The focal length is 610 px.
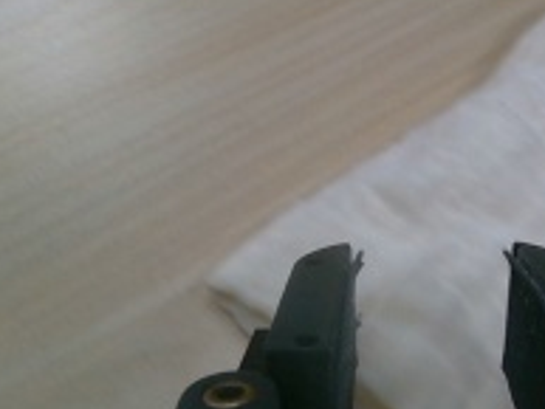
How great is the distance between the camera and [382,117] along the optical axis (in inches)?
6.75

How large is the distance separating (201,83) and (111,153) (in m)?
0.034

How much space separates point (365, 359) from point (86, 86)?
106 mm

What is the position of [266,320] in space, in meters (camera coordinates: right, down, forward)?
(-0.001, 0.025, 0.130)

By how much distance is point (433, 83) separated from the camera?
0.181 metres

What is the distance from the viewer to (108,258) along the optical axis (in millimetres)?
141

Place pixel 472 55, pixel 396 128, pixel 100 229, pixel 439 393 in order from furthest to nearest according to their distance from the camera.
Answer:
pixel 472 55
pixel 396 128
pixel 100 229
pixel 439 393

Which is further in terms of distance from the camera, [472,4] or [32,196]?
[472,4]

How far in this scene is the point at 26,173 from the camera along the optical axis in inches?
6.13

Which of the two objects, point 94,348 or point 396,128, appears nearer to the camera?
point 94,348

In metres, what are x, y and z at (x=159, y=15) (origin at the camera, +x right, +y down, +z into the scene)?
(-0.032, -0.056, 0.194)

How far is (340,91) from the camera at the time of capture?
0.582 ft

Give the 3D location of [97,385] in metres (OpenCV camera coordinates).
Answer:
(-0.034, 0.035, 0.123)

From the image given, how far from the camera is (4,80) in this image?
6.86 inches

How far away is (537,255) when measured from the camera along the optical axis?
0.089m

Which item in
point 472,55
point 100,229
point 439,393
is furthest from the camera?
point 472,55

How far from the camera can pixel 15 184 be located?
15.3 centimetres

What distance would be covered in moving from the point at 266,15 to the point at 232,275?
0.095 metres

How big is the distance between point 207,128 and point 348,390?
3.88 inches

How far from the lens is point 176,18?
0.194 m

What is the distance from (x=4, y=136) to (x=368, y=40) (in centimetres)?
10.5

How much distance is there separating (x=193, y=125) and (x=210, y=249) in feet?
0.130

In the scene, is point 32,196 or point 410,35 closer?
point 32,196
